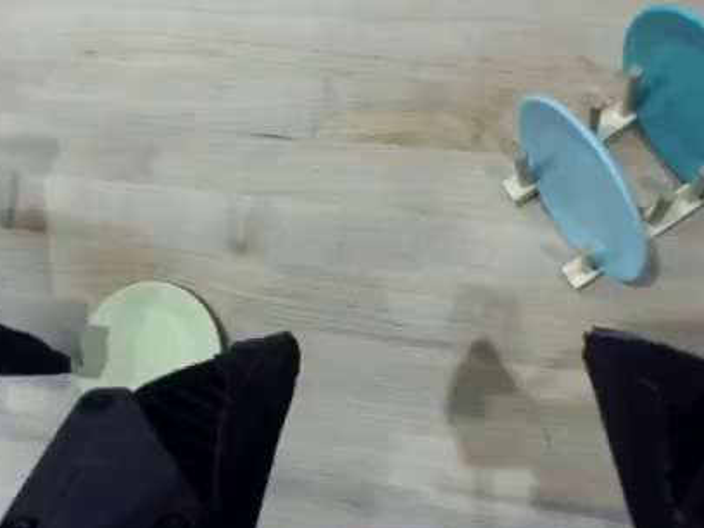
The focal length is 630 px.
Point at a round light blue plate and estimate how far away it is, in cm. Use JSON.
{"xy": [585, 192], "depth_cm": 34.1}
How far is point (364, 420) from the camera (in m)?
0.43
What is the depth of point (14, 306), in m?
0.49
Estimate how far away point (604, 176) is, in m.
0.30
